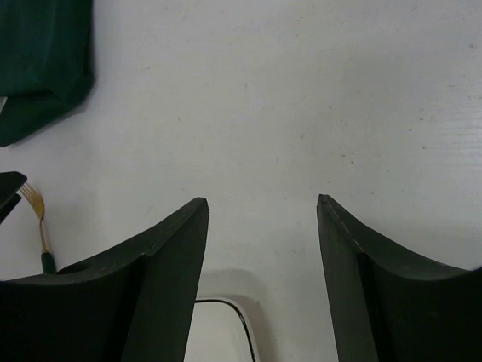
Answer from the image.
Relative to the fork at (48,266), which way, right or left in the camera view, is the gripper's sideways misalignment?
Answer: Right
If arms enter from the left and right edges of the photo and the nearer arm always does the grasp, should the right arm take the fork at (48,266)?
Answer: No
